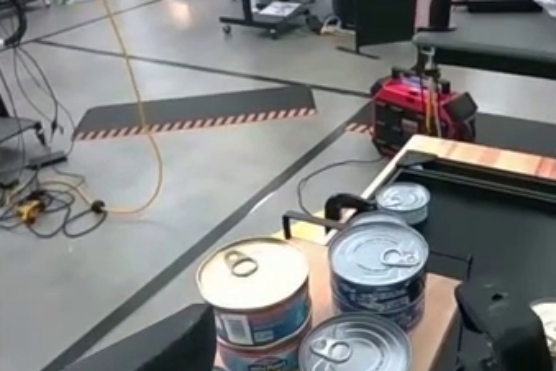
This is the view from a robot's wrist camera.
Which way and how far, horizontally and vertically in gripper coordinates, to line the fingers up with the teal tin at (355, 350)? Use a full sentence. To center the teal tin at (355, 350) on the tool axis, the gripper moves 0.008 m left and 0.170 m down.
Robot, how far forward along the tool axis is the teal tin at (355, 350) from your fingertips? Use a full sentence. Measured along the approach axis, the fingertips are short of the teal tin at (355, 350) by 0.258 m.
